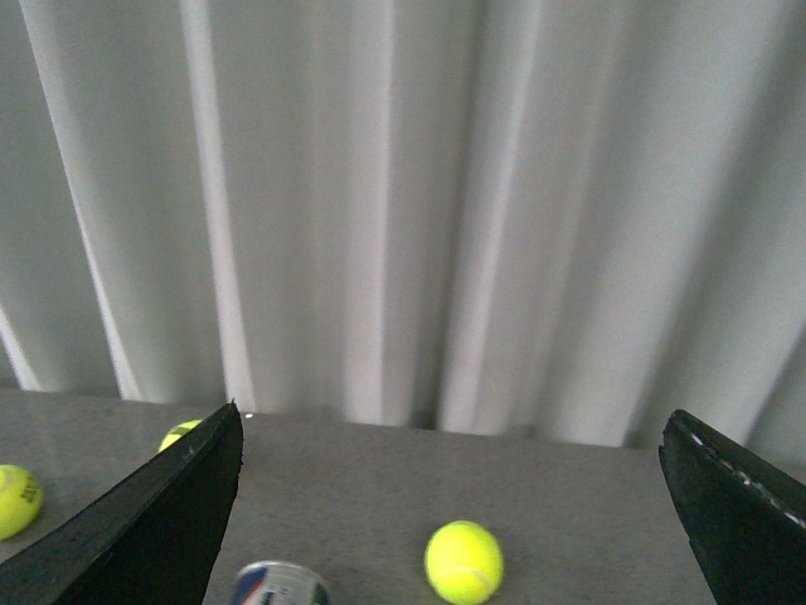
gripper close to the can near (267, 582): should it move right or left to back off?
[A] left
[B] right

[B]

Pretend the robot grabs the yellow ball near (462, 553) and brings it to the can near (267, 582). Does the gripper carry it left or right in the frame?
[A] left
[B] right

[A]

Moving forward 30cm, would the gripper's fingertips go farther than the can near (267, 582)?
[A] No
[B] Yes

[B]

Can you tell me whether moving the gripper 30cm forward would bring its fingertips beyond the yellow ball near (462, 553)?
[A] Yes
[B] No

[A]

